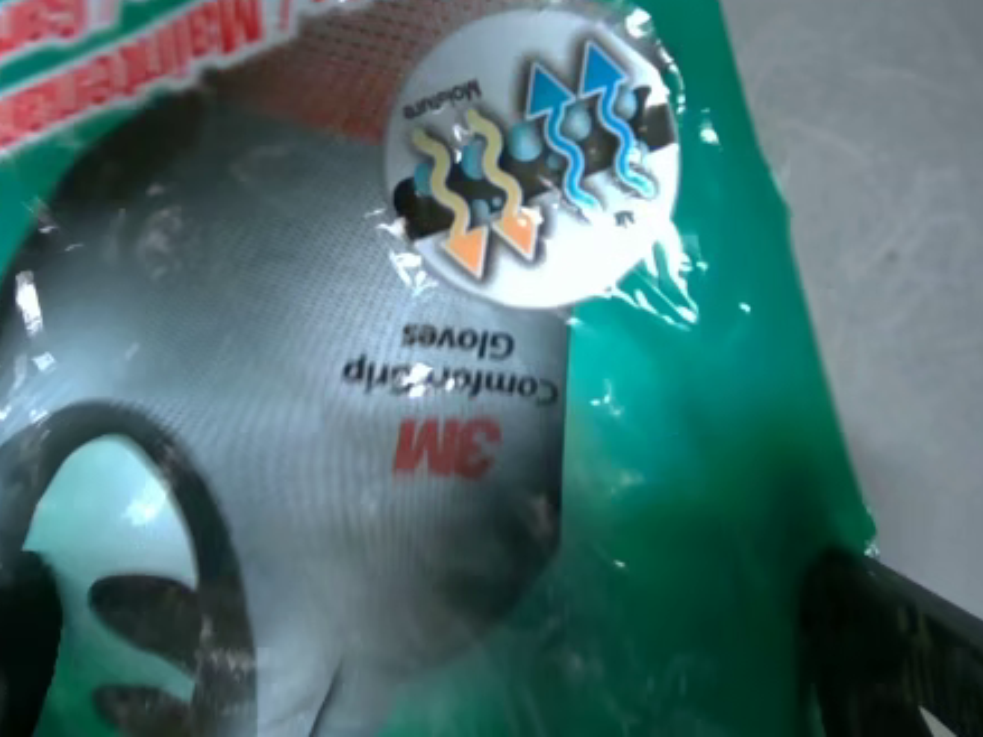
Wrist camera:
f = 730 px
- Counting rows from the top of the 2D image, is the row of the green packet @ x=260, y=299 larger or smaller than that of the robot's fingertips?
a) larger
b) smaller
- b) smaller
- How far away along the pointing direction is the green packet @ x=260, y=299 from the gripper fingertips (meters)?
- 0.014m
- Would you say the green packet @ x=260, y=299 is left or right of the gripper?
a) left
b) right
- a) left
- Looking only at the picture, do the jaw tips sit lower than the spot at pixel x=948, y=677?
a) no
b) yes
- a) no
